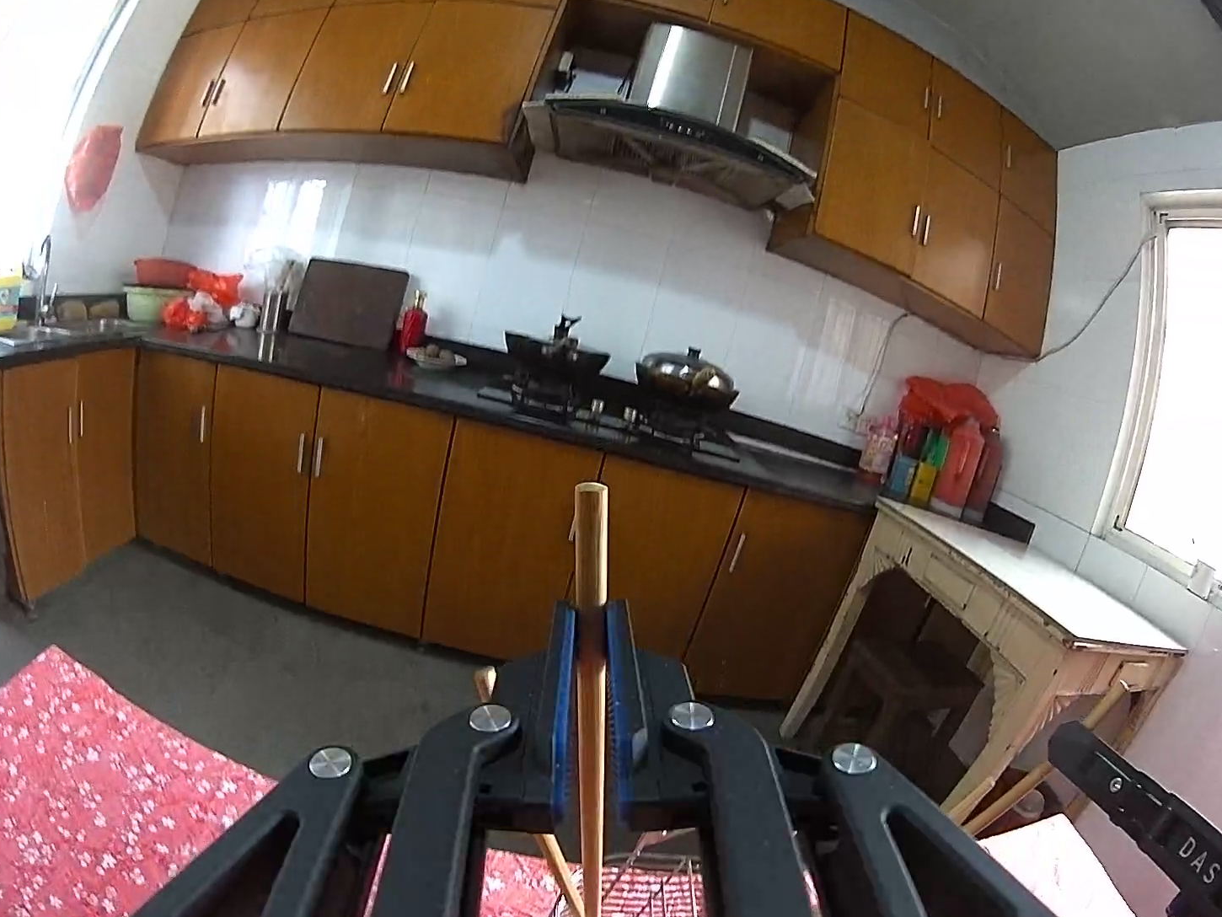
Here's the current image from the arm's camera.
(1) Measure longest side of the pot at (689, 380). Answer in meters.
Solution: 0.288 m
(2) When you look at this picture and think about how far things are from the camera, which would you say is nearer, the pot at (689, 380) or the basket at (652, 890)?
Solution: the basket
